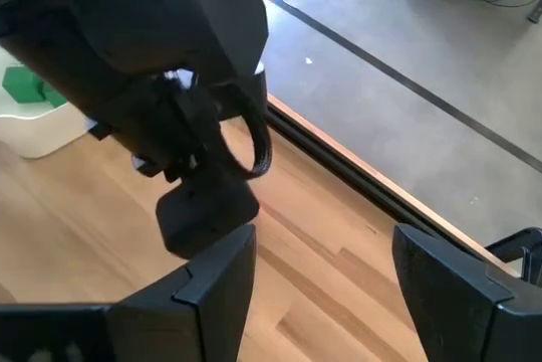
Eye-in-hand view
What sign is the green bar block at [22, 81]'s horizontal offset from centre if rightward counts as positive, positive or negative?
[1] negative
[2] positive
1
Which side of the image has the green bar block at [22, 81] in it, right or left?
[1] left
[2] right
1
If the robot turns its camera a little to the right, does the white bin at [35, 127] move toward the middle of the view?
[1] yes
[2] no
2
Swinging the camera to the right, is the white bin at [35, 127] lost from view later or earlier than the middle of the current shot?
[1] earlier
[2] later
1
